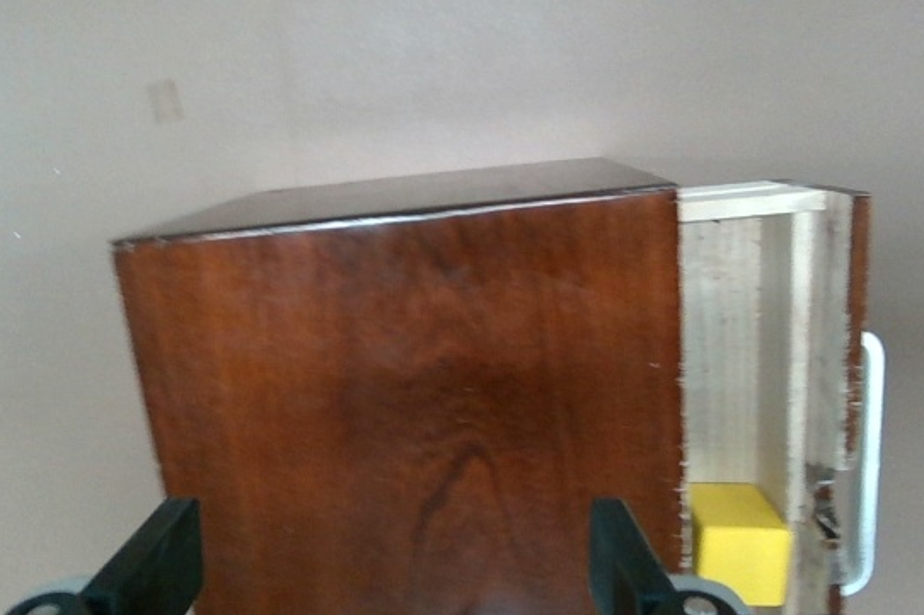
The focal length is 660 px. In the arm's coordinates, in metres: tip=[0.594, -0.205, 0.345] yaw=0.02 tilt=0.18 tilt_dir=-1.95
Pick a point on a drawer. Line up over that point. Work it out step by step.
Drawer: pixel (730, 336)
Going straight down, the gripper lands at: (435, 331)
Offset right in the image ≈ 0.170 m
Offset up in the image ≈ -0.038 m
Image right, in the arm's axes = (cos(yaw), sin(yaw)) = (cos(0.02), sin(0.02)) = (1.000, 0.020)
Image up, in the arm's axes = (-sin(yaw), cos(yaw)) = (-0.020, 1.000)
Move = offset right · image right + offset up · image up = 0.170 · (1.000, 0.020) + (-0.038) · (-0.020, 1.000) = (0.171, -0.035) m
Goal = tip + move = (0.594, -0.205) + (0.171, -0.035) = (0.765, -0.240) m
Length of the move = √(0.171² + (-0.035)²) = 0.175 m
Already lined up (within 0.02 m)? 0.175 ≥ 0.02, so no
